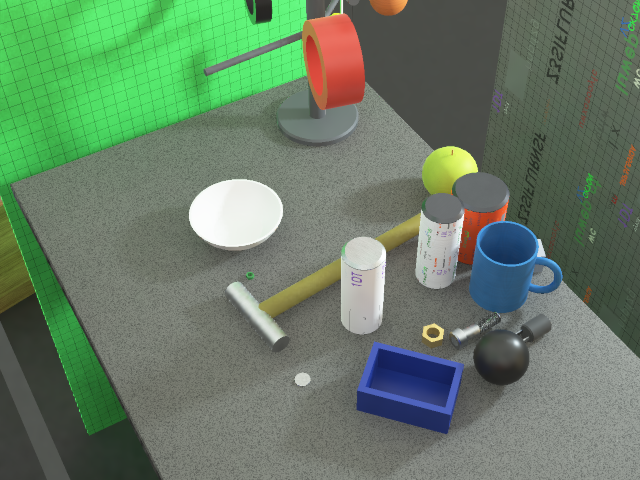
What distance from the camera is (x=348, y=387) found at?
1152 mm

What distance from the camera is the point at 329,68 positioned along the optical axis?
3.723ft

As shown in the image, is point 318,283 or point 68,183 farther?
point 68,183

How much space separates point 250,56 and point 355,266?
0.381 meters

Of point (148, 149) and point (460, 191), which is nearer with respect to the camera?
point (460, 191)

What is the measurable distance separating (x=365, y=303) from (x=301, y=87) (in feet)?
1.695

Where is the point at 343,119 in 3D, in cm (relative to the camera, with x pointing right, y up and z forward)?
(3.6, 18.7, 146.8)

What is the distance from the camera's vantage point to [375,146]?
1.446 meters

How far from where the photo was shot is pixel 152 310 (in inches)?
48.67

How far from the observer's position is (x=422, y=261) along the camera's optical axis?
1.224 m

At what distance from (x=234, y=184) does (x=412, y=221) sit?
0.258 m

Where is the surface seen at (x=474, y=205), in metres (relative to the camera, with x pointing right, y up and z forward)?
(0.196, 0.044, 1.205)

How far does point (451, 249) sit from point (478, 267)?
0.041 meters

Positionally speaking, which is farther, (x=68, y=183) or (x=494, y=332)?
(x=68, y=183)

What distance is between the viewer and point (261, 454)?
3.581 ft

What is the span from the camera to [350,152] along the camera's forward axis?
1.438m

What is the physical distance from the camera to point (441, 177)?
4.316ft
